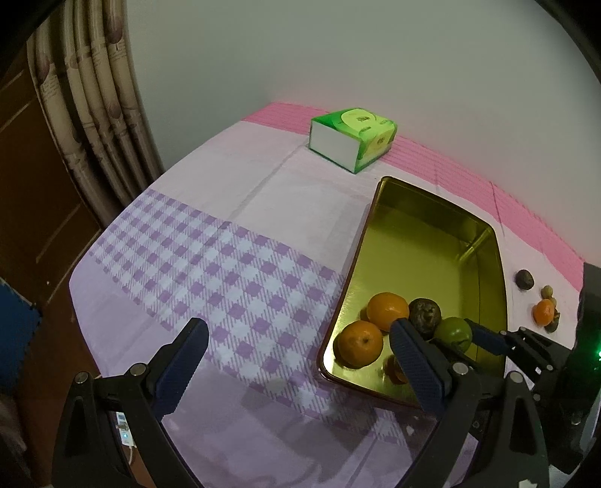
the spot at pixel (317, 236) z distance from camera: 25.7 cm.
the spot at pixel (290, 257) camera distance: 23.8 cm.
viewer distance to the spot at pixel (464, 106): 30.4 cm.
the spot at pixel (249, 351)/the spot at pixel (266, 255) closer to camera: The spot at pixel (249, 351).
the spot at pixel (269, 140) depth: 37.8 cm.
the spot at pixel (293, 339) depth: 19.3 cm.
